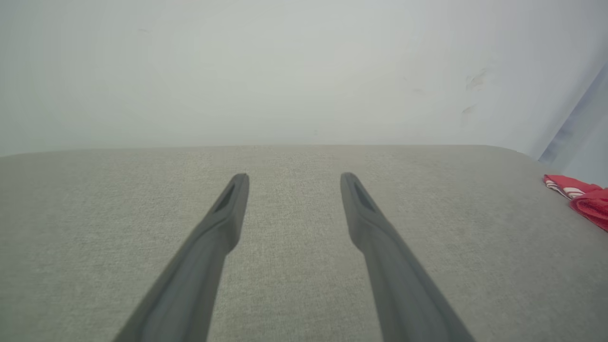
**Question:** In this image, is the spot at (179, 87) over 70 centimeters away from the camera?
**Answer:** no

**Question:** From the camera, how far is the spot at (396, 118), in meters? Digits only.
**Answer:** 0.669

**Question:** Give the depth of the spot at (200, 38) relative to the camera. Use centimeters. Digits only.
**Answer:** 46.6

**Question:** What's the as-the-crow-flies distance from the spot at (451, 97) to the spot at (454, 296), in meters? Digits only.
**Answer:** 0.635

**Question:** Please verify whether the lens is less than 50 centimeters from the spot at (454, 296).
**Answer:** yes

